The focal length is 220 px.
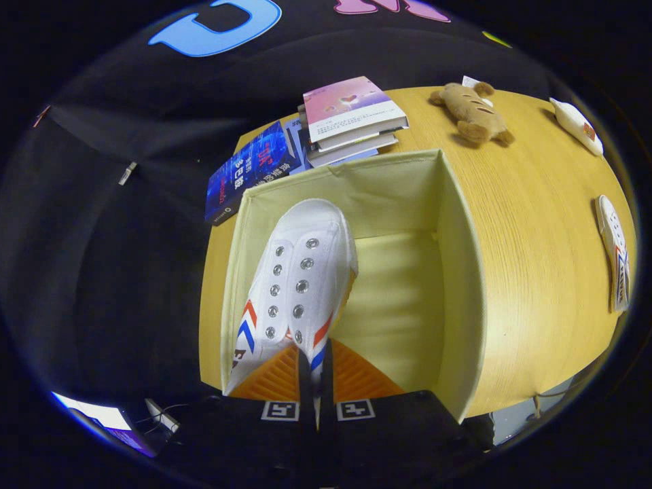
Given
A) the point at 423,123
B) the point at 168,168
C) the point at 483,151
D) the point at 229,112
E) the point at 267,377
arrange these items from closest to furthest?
the point at 267,377
the point at 483,151
the point at 423,123
the point at 229,112
the point at 168,168

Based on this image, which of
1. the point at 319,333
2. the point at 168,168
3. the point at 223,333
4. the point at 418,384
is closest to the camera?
the point at 319,333

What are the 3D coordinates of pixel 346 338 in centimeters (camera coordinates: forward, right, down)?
(27.8, 2.8, 14.7)

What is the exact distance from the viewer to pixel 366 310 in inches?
11.18

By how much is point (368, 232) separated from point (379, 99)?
0.28 m

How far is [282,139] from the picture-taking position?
401mm

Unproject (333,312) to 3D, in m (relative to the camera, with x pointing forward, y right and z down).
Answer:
(0.130, 0.005, 0.048)

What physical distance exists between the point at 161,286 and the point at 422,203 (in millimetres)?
839

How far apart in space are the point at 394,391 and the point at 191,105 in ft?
2.85

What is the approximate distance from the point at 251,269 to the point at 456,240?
0.20 metres

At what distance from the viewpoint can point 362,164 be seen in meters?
0.18

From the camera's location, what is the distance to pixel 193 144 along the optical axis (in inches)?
25.97

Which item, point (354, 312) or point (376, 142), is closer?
point (354, 312)

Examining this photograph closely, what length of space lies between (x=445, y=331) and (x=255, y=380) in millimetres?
237

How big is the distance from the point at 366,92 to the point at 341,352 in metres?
0.47

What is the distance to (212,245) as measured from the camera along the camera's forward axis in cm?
48.5

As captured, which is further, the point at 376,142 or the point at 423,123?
the point at 423,123

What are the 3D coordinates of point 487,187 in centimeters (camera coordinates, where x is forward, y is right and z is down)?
(28.0, 26.2, -10.9)

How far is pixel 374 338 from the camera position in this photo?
26.4 cm

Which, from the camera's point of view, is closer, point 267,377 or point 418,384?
point 267,377

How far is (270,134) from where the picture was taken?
0.44 m

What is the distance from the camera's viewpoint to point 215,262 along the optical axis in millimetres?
455

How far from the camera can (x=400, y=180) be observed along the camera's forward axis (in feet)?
0.63
